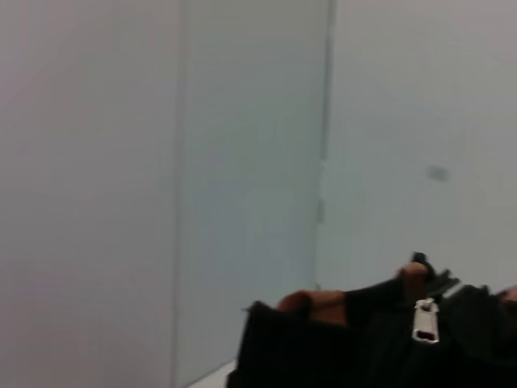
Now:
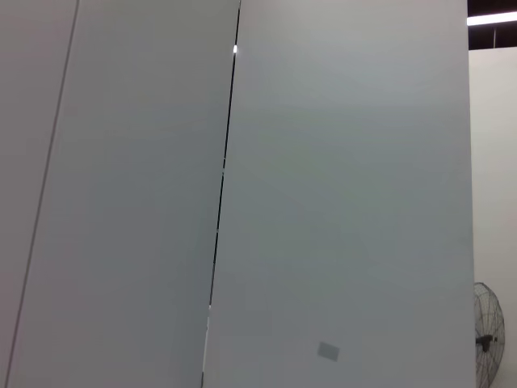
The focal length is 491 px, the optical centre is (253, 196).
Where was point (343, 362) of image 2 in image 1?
[452, 181]
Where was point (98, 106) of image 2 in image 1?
out of view
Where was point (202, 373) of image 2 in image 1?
[322, 200]
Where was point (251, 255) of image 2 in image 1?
[360, 94]
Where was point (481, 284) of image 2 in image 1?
out of view
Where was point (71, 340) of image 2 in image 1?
[218, 168]
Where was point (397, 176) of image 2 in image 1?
out of view
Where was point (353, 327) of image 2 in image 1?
[461, 150]
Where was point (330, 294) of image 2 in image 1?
[439, 122]
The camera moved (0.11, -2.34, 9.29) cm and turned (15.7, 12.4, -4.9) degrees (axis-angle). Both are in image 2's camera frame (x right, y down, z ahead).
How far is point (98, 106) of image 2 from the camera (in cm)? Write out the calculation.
Match in image 1: out of view, so can't triangulate
Depth ≈ 56.1 cm
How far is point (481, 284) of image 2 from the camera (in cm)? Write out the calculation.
Match in image 1: out of view, so can't triangulate
Depth ≈ 245.5 cm
